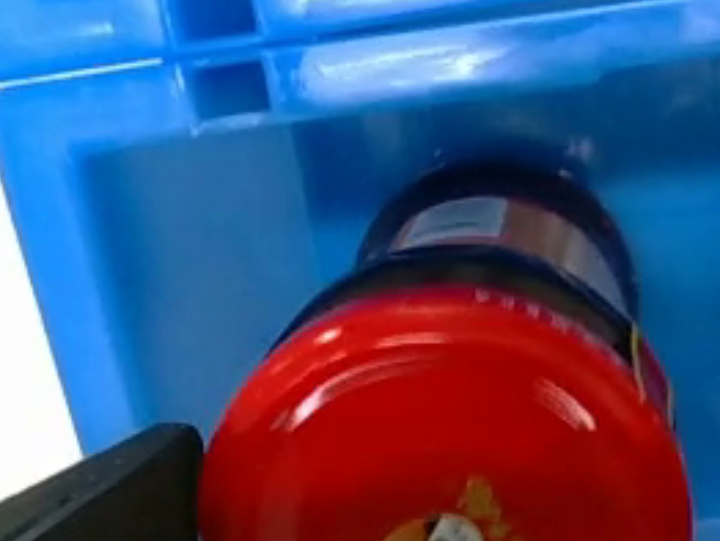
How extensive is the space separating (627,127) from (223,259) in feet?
0.334

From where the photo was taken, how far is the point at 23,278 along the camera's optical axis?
294 millimetres

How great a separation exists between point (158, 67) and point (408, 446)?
66 millimetres

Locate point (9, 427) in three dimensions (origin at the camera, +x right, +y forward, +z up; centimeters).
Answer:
(-9.3, 30.6, -4.3)

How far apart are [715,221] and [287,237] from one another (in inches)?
4.03

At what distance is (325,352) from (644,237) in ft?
0.490

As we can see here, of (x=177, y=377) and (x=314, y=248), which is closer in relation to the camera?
(x=177, y=377)

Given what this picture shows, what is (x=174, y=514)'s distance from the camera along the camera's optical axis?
0.144 meters

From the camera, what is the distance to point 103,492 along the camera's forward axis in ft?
0.403

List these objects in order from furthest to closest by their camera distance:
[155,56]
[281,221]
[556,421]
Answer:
[281,221]
[155,56]
[556,421]

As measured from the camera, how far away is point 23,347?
299 millimetres

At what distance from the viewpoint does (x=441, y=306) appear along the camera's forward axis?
0.128 meters

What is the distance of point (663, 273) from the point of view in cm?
26.0

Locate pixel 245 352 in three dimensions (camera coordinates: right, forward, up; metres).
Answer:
(-0.022, 0.222, -0.017)

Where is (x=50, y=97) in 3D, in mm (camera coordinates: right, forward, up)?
(-43, 162, 24)

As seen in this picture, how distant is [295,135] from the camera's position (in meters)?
0.268

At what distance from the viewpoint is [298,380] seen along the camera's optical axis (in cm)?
13.1

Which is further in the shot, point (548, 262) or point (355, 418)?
point (548, 262)

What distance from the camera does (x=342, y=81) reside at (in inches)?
6.03

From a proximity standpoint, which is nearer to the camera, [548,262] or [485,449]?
[485,449]

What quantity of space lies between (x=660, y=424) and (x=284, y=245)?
0.138 meters

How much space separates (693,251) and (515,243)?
101 mm

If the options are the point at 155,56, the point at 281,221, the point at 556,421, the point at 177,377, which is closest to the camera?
the point at 556,421
